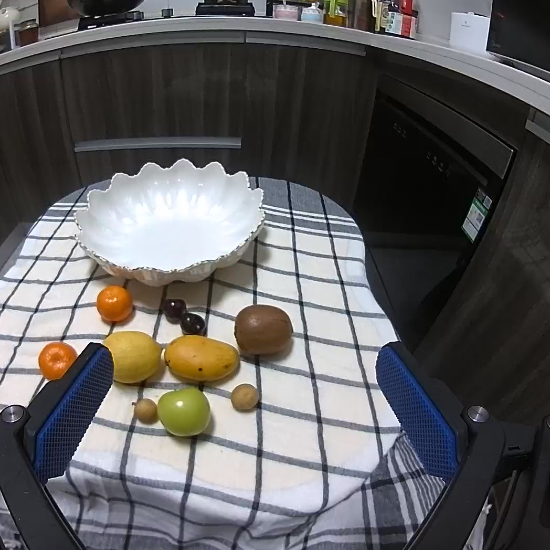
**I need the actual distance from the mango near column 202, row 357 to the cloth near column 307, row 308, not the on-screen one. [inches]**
6.3 in

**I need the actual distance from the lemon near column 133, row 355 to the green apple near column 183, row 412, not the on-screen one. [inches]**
3.0 in

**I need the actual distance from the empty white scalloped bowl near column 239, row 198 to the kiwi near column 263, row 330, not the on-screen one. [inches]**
10.4 in

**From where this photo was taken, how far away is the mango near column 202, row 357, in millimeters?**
310 mm

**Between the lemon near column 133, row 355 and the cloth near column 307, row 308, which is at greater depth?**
The cloth

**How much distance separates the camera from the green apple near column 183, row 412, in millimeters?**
252 mm

